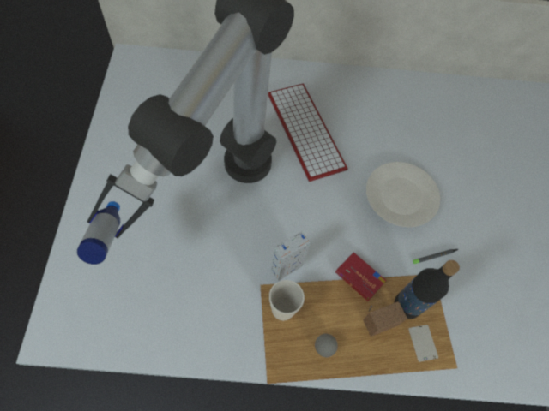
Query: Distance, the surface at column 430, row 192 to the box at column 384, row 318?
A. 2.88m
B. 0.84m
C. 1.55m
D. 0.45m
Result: D
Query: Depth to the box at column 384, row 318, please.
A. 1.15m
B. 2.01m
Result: A
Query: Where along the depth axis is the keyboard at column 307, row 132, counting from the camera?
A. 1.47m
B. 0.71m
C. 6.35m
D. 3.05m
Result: A
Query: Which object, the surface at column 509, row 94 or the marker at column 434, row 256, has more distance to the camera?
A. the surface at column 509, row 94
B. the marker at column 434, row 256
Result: A
